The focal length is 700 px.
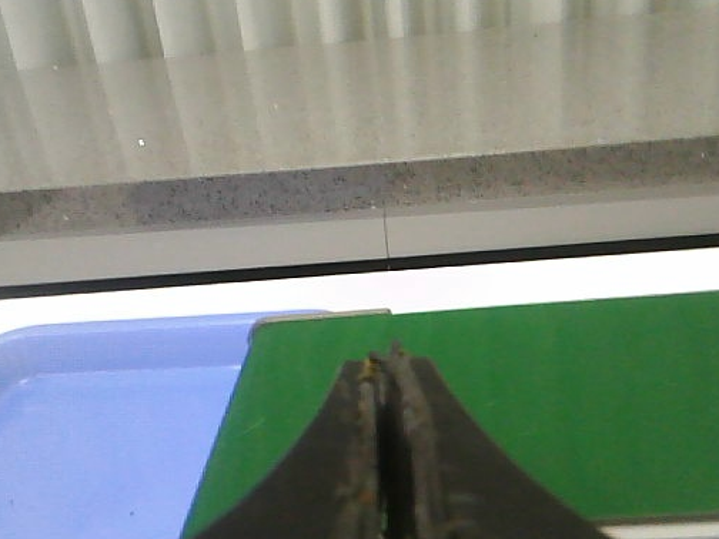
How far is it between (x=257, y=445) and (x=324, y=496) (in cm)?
23.1

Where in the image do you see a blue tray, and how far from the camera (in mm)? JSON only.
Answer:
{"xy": [53, 462], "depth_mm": 405}

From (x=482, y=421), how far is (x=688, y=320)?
0.408 ft

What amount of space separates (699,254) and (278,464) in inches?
20.36

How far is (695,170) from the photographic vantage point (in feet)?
1.73

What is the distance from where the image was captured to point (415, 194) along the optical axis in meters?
0.55

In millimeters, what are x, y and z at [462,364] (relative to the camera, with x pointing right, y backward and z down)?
(49, -333, 45)

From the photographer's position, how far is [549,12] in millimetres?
1009

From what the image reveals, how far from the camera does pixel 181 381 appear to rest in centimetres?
46.1

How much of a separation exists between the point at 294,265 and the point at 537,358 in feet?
0.97

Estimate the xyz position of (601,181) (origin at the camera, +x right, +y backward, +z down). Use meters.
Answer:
(0.187, -0.536, -0.068)

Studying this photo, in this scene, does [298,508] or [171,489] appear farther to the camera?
[171,489]

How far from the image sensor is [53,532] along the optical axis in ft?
1.18

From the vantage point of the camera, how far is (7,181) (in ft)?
1.89

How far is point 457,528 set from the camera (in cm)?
6.9

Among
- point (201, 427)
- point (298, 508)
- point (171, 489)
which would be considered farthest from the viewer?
point (201, 427)

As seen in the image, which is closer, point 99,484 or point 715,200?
point 99,484

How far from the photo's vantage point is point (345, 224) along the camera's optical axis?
22.21 inches
